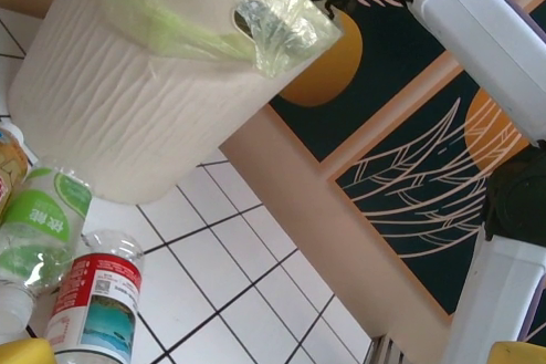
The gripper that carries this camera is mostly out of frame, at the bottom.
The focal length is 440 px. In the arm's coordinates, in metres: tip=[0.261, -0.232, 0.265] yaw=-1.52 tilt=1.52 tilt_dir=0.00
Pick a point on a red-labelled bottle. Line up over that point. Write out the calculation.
Red-labelled bottle: at (95, 305)
Spot straight below the gripper: below the picture
Error right in the picture: about 0.007 m
Error up in the picture: about 0.171 m
Picture right, in the arm's axes = (cos(yaw), sin(yaw)) = (cos(-1.52), sin(-1.52)) = (0.051, -0.999)
Picture up, in the arm's axes = (-sin(yaw), cos(yaw)) = (0.999, 0.051)
Move = error right * picture right + error up * picture up = 0.007 * (0.051, -0.999) + 0.171 * (0.999, 0.051) = (0.171, 0.002) m
New position = tip + move = (0.261, -0.232) + (0.171, 0.002) = (0.432, -0.230) m
Distance to move = sqrt(0.171^2 + 0.002^2) = 0.171 m
Already lined up (within 0.02 m)? 0.171 >= 0.02, so no
